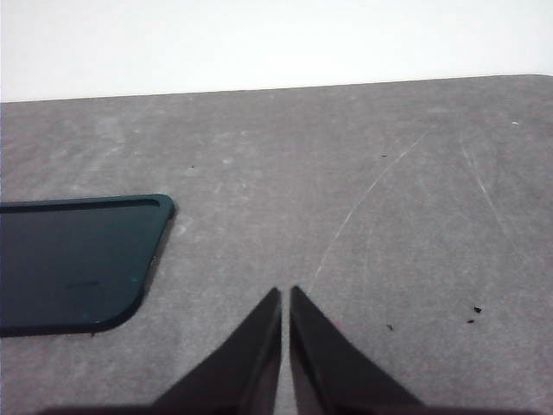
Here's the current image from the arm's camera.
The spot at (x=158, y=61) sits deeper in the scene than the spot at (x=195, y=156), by 175mm.
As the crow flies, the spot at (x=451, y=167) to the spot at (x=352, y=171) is 107mm.
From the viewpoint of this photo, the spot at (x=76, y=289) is 290mm away.
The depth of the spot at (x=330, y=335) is 90mm.
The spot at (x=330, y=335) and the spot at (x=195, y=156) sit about 418mm from each other.
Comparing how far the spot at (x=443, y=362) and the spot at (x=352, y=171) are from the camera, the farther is the spot at (x=352, y=171).
